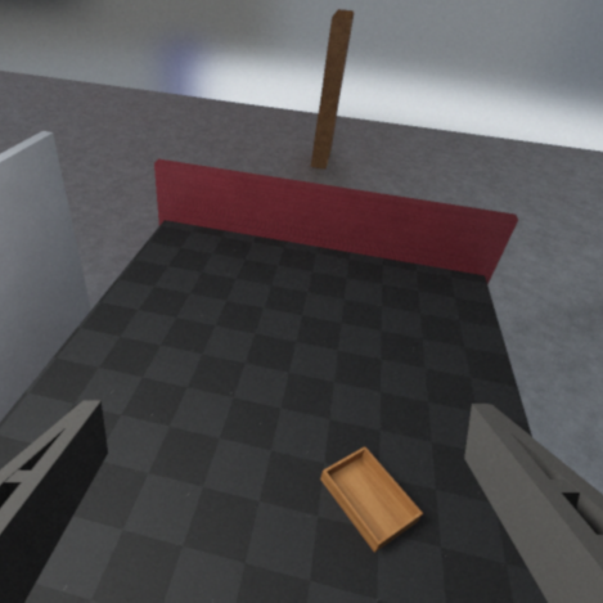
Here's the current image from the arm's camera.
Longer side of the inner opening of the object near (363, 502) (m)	0.076
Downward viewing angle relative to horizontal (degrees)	39
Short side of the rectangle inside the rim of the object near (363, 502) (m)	0.051
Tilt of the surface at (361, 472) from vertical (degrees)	90
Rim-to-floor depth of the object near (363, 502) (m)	0.014
